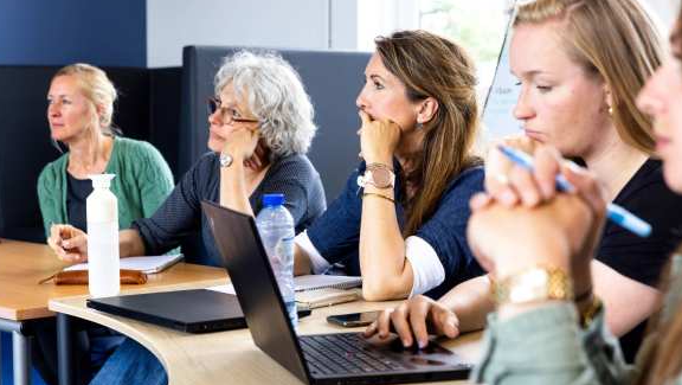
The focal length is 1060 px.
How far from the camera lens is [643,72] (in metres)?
1.53

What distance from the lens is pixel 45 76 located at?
4.22 metres

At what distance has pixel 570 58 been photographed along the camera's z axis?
5.17 feet

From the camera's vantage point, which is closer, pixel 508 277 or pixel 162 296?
pixel 508 277

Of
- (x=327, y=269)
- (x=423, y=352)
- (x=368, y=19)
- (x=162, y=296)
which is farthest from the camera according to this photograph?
(x=368, y=19)

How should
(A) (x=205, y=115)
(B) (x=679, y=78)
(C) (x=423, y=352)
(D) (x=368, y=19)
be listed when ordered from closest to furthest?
(B) (x=679, y=78) < (C) (x=423, y=352) < (A) (x=205, y=115) < (D) (x=368, y=19)

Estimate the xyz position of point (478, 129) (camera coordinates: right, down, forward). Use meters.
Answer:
(0.29, -0.13, 2.22)

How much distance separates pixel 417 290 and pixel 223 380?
692 millimetres

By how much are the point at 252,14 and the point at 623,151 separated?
335cm

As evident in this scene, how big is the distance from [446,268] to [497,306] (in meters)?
1.12

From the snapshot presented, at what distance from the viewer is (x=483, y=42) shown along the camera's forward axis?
4.17 meters

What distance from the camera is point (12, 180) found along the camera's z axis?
4.07 meters

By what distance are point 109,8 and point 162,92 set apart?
995 mm

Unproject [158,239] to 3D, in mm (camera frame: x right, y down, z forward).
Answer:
(-481, 124, 2791)

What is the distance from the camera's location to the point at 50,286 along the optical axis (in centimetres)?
227

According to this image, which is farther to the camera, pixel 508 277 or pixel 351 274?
pixel 351 274

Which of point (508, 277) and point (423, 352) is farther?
point (423, 352)

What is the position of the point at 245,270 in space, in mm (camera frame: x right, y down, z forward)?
(-127, 104, 1410)

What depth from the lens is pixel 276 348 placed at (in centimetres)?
139

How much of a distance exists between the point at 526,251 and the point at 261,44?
155 inches

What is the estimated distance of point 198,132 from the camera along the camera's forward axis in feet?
11.4

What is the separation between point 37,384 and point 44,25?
1.90 meters

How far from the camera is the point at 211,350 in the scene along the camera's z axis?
1546 millimetres
